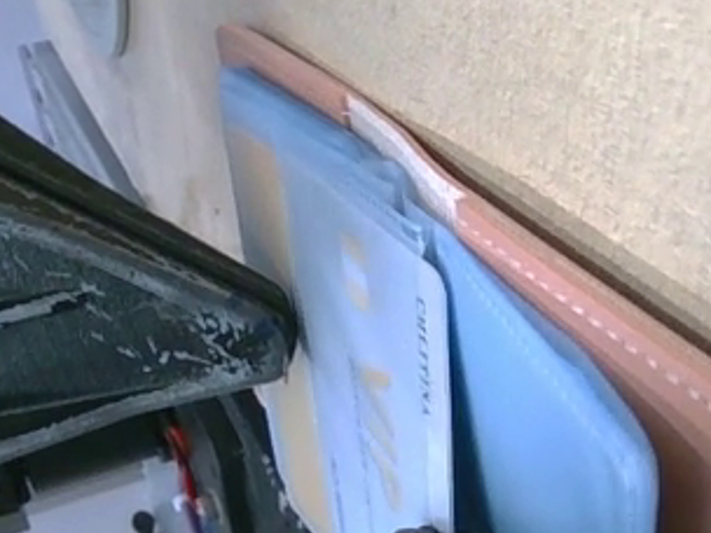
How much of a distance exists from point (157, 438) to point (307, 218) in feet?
0.871

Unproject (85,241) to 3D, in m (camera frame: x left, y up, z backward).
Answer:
(0.043, 0.003, -0.170)

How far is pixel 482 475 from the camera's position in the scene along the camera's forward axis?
12.6 centimetres

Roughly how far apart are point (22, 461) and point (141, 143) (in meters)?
0.126

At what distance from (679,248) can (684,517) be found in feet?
0.081

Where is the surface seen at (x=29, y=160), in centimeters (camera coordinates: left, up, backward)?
(5.4, 1.7, -18.0)

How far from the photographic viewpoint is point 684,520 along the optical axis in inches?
3.53

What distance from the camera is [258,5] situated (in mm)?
194

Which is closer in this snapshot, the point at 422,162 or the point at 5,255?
the point at 422,162

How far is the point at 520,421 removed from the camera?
112mm

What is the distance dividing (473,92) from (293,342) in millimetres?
75

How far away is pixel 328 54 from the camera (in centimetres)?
16.6

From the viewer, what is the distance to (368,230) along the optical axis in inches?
5.65

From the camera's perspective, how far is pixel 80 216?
0.174 m

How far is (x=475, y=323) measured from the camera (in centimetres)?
11.9

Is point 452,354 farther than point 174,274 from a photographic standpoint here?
No

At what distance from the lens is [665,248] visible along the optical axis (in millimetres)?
92

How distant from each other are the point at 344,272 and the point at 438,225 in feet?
0.110

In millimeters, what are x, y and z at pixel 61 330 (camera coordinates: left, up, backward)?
(49, -11, -179)
